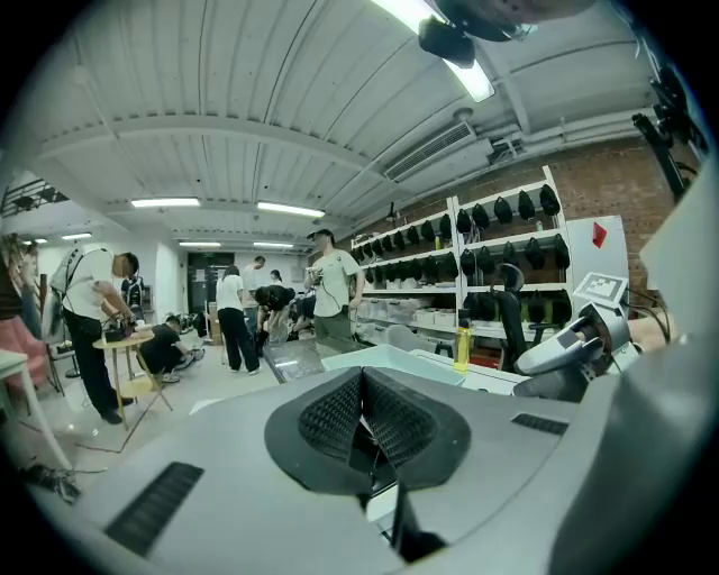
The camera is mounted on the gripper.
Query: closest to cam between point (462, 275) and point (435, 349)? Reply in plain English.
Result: Going with point (435, 349).
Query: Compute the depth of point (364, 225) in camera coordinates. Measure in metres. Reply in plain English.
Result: Around 4.09 meters.
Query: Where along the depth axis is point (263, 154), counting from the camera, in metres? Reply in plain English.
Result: Around 1.85 meters.
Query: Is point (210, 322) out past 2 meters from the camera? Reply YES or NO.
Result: YES
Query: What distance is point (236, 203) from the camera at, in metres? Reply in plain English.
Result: I'd say 2.90 meters.
